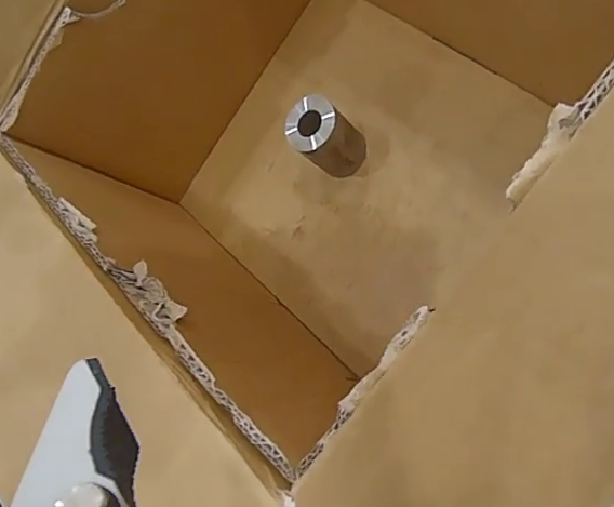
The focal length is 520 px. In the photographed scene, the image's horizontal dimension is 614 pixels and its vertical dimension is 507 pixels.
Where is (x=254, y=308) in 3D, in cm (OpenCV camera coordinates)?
(-3.7, 4.3, 35.8)

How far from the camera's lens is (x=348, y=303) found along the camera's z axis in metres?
0.37

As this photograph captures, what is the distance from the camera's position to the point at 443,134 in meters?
0.36

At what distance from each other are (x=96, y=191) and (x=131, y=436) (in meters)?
0.30

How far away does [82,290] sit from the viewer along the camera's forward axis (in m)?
0.27

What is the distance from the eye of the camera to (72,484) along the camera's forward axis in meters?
0.09

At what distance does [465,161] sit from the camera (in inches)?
13.61

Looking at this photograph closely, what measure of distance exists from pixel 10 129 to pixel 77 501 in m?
0.34

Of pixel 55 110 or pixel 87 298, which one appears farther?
pixel 55 110

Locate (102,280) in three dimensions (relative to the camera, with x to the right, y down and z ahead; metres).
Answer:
(-0.099, 0.017, 0.267)

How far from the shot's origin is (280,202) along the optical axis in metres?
0.42

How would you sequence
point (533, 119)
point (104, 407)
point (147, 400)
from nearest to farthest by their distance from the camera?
point (104, 407)
point (147, 400)
point (533, 119)

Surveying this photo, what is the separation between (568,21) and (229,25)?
26.2 centimetres

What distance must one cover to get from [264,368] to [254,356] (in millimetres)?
10

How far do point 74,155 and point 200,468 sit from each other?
27.5cm

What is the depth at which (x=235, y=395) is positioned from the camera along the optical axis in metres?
0.24

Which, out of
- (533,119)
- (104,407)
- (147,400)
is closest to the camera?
(104,407)

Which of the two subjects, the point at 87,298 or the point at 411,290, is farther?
the point at 411,290

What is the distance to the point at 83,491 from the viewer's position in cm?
8.8

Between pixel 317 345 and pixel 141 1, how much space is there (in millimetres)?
256

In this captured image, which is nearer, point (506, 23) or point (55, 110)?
point (506, 23)

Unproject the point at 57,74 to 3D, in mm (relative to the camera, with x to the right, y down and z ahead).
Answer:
(-157, -109, 361)

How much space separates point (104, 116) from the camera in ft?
1.30
